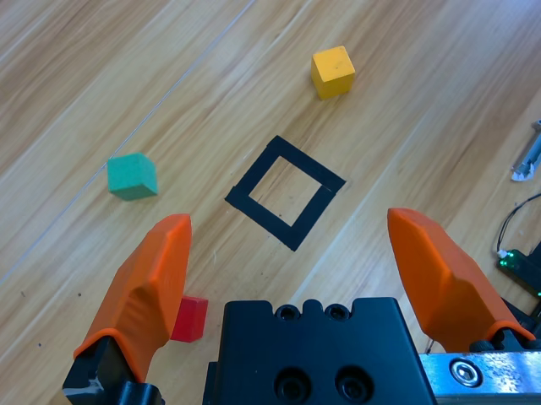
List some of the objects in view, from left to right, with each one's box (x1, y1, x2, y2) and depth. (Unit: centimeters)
- green cube: [107, 153, 158, 201]; 36.9 cm
- red cube: [171, 296, 208, 343]; 32.4 cm
- black tape square: [225, 136, 345, 251]; 39.4 cm
- yellow cube: [311, 46, 355, 100]; 38.3 cm

